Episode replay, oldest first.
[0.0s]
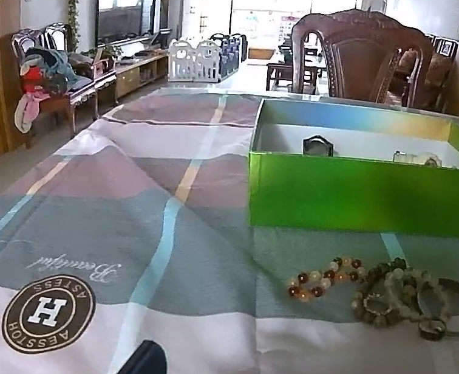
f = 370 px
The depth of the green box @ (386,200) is 12 inches.
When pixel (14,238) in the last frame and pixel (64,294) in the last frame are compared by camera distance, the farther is pixel (14,238) in the last frame.
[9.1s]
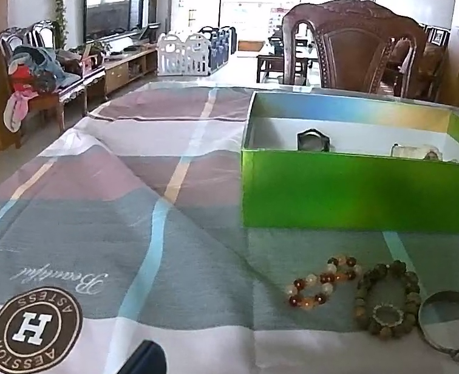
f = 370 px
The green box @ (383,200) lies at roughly 12 inches from the camera.
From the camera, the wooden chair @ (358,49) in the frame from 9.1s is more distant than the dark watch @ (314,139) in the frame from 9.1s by 23 inches.
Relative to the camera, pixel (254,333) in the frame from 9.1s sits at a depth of 9 inches.
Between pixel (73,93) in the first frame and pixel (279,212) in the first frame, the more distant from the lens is pixel (73,93) in the first frame.
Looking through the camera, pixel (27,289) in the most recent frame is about 10 inches away.
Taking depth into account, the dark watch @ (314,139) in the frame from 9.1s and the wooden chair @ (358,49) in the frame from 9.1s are 30 inches apart.
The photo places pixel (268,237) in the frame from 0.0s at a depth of 13 inches.
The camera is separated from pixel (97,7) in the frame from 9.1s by 159 inches.
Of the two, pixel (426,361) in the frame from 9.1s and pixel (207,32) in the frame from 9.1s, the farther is pixel (207,32) in the frame from 9.1s.
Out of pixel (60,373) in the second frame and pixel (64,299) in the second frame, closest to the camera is pixel (60,373) in the second frame.
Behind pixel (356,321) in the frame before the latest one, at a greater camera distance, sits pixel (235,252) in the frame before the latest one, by 3 inches.
